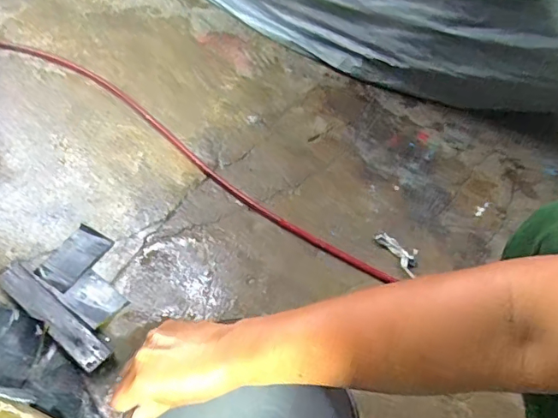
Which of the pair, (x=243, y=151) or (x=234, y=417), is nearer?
(x=234, y=417)

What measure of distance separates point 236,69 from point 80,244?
1.824 feet

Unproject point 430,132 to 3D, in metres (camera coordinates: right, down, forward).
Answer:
(0.330, -0.167, 1.083)

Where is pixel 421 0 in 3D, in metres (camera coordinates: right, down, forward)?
(0.278, -0.406, 0.968)

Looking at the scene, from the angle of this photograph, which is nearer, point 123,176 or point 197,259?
point 197,259

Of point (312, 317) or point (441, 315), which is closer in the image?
point (441, 315)

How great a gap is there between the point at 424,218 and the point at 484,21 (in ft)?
1.258

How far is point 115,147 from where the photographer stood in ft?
3.287

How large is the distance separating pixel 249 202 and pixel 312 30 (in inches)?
20.01

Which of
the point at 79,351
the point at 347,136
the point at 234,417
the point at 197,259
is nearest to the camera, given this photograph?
the point at 234,417

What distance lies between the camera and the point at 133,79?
3.682ft

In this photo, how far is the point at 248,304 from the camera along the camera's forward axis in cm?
81.2

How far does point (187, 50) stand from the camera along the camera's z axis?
3.954 ft

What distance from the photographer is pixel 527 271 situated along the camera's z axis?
0.346 m

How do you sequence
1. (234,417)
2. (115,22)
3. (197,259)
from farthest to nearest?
1. (115,22)
2. (197,259)
3. (234,417)

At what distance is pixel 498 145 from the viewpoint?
1095 mm

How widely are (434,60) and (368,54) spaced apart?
162 mm

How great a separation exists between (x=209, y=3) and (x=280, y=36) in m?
0.253

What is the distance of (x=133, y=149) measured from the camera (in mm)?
1003

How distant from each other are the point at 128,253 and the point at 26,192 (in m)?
0.244

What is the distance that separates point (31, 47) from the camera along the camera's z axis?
117.5 cm

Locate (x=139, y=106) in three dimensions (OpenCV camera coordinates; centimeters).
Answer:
(-30.1, -22.1, 107.3)

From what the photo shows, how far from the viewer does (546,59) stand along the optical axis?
3.058 feet
